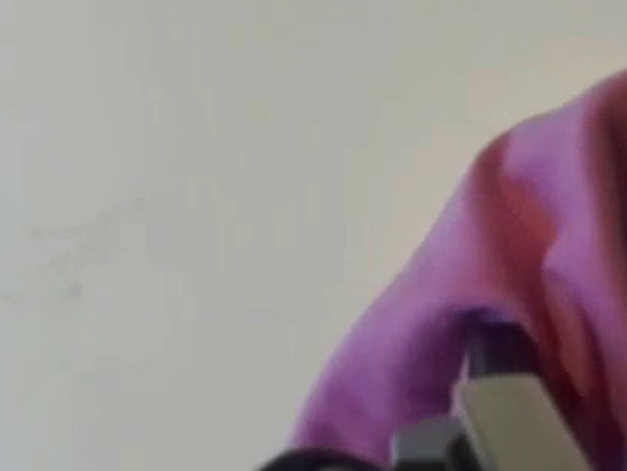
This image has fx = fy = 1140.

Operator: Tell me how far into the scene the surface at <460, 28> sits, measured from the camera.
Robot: 258 millimeters.
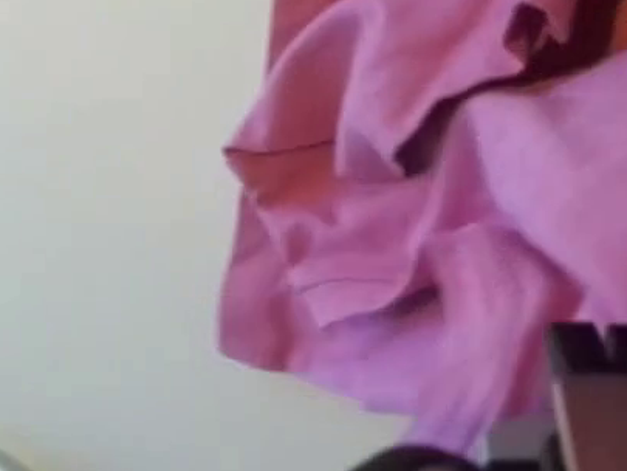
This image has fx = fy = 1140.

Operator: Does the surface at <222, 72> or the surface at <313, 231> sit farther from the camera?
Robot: The surface at <222, 72>.
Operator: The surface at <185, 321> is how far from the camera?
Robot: 376 millimeters.
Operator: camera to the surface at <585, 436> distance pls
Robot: 123 millimeters.
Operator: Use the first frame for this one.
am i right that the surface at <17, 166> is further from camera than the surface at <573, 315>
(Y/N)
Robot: Y.
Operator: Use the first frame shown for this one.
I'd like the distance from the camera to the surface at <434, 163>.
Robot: 255 millimeters.
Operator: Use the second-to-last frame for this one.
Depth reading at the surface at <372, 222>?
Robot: 261 millimeters.
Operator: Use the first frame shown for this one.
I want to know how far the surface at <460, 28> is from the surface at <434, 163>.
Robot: 32 millimeters.
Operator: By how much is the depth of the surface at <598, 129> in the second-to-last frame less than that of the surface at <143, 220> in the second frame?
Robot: 209 millimeters.
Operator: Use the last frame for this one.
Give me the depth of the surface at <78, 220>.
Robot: 382 millimeters.
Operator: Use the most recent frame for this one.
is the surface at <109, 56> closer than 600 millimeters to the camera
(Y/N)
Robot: Y.
